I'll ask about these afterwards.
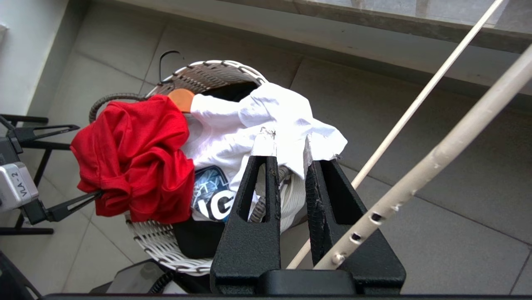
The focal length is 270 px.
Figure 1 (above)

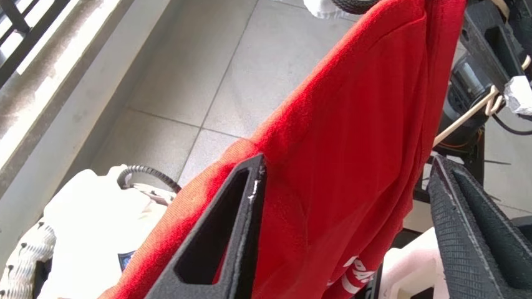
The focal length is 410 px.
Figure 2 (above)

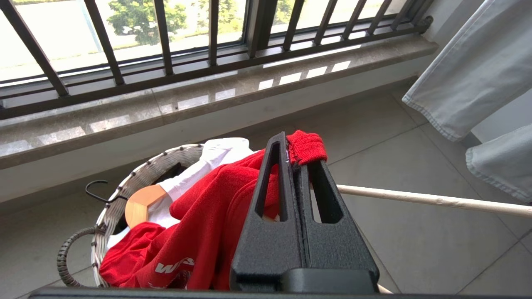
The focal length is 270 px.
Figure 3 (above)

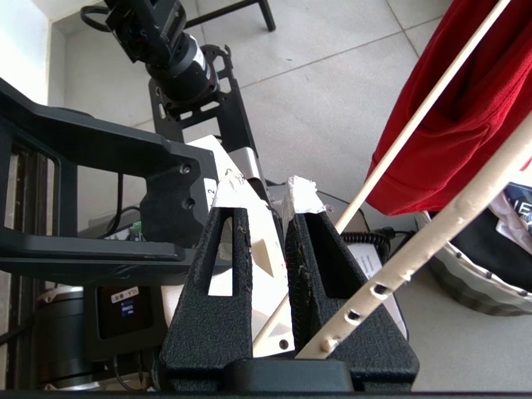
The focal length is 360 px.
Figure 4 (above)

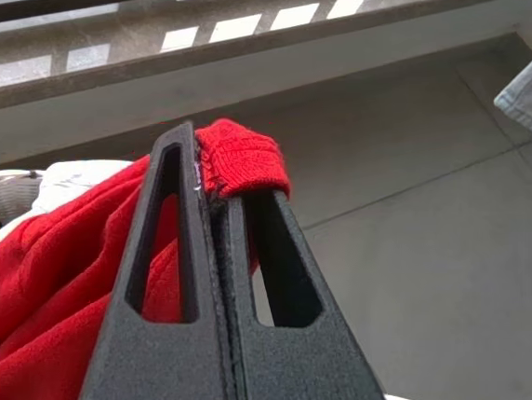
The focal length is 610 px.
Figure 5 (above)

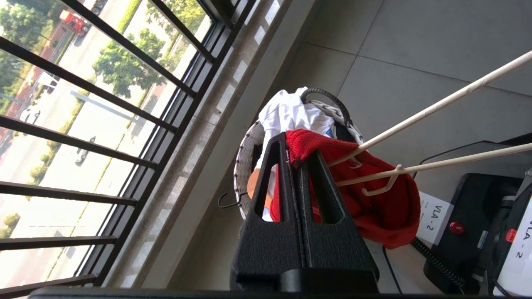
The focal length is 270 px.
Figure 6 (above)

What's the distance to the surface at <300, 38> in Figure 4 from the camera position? approximately 47.9 in
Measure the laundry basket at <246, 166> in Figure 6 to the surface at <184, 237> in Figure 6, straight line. approximately 16.6 in
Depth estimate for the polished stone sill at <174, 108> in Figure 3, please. approximately 30.6 in
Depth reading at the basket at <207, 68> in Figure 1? approximately 18.5 in
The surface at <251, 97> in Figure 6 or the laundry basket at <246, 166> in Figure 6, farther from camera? the surface at <251, 97> in Figure 6
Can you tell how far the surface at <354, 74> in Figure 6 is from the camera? approximately 41.5 in
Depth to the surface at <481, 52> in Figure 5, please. approximately 59.9 in
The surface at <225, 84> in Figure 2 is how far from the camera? approximately 52.6 in
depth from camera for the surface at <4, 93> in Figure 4 approximately 6.4 in
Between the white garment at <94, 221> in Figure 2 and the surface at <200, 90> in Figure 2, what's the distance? approximately 26.9 in
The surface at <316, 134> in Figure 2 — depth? approximately 5.7 in
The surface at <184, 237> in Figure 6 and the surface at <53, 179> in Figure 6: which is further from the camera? the surface at <184, 237> in Figure 6
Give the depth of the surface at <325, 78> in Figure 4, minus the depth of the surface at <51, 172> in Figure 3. 15.4 in
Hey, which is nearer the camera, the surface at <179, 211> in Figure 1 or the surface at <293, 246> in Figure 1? the surface at <179, 211> in Figure 1
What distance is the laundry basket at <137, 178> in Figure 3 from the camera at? approximately 23.9 in
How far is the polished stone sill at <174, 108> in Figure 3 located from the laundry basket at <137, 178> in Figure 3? approximately 10.0 in
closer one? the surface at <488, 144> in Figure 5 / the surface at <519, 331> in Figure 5 the surface at <519, 331> in Figure 5
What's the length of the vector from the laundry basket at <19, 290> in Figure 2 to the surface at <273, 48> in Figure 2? approximately 40.3 in
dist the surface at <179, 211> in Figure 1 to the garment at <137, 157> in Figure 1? approximately 4.2 in
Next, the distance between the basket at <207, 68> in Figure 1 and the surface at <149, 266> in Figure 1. approximately 16.6 in
